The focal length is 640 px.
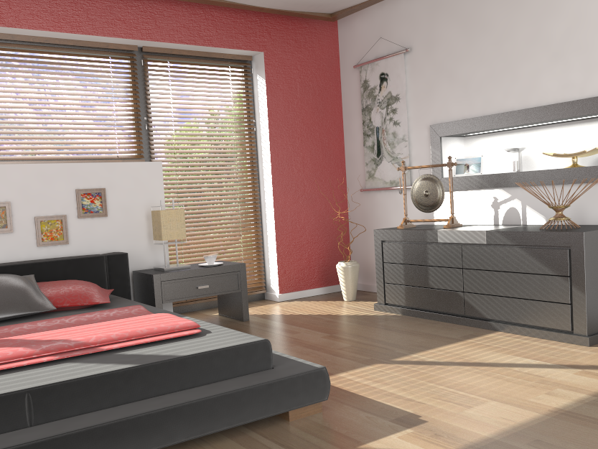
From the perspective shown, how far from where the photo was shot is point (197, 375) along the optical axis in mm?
2410

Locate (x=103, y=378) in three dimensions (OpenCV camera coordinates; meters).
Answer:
(-0.68, 0.53, 2.22)

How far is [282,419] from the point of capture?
2.52 metres

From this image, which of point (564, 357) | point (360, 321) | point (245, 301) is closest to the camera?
point (564, 357)

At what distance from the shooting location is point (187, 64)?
16.9 feet

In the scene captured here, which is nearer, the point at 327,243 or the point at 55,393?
the point at 55,393

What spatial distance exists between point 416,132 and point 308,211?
46.9 inches

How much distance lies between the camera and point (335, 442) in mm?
2250

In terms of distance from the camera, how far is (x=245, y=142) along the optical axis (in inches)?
215

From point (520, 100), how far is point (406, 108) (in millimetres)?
1070

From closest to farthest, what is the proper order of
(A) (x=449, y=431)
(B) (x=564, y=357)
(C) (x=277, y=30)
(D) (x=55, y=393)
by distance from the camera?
(D) (x=55, y=393), (A) (x=449, y=431), (B) (x=564, y=357), (C) (x=277, y=30)

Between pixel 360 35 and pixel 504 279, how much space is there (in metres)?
2.75

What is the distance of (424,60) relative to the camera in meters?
4.92

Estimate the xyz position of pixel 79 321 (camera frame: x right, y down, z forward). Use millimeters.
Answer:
(-1064, 470, 3114)

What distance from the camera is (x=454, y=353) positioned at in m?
3.34

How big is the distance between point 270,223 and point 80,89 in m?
1.82

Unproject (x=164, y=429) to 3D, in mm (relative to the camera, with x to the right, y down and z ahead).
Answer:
(-457, 700, 2173)

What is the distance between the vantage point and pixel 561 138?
4269 mm

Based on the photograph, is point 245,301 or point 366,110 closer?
point 245,301

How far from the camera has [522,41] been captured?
4179mm

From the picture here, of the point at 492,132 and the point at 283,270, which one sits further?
the point at 283,270

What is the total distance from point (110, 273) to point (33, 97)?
1.36 m

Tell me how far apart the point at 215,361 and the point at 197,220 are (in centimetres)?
286
